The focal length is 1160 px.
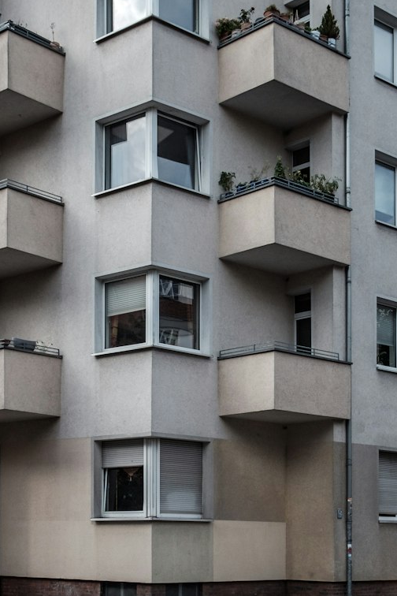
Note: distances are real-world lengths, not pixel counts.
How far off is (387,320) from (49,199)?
25.9ft

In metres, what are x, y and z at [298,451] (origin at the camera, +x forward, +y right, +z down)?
(24.13, 2.09, 3.20)

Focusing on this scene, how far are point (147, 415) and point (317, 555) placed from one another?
15.9ft

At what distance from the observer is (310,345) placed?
2467cm

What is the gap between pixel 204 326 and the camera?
23.1 meters

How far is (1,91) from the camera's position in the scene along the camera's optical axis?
23.5m

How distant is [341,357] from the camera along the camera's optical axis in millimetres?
23798

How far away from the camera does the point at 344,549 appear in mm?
23377

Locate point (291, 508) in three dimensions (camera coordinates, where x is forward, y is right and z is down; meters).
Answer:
(24.10, 1.95, 4.38)

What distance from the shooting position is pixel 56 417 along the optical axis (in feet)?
76.7

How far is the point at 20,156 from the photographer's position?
2542 centimetres

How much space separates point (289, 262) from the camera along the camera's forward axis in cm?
2399

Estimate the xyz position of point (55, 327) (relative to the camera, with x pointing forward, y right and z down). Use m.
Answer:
(23.84, -2.95, 0.61)

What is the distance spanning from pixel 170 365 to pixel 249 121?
5959 mm

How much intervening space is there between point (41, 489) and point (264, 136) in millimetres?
8860

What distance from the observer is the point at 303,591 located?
77.3ft

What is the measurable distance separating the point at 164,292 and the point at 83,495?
4.30 metres

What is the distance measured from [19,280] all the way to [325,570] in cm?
886
